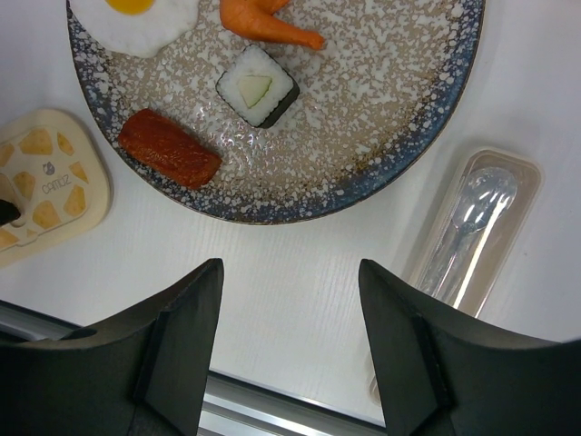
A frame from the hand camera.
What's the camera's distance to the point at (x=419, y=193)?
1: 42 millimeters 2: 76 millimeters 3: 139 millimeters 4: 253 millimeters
4
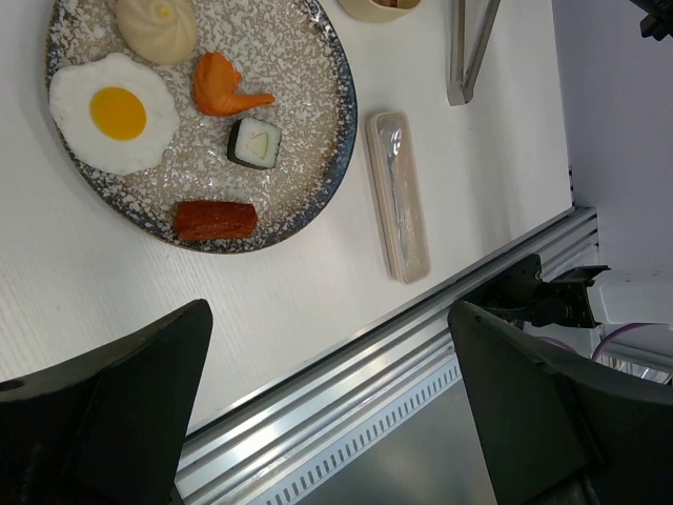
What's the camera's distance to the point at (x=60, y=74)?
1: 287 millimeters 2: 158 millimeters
1
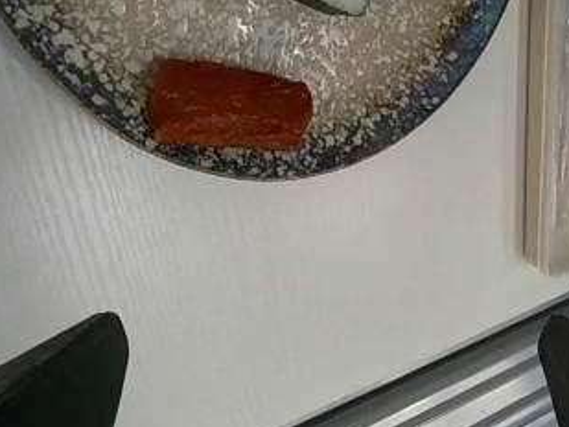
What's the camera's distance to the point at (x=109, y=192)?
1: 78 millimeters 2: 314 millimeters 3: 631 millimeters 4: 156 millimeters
2
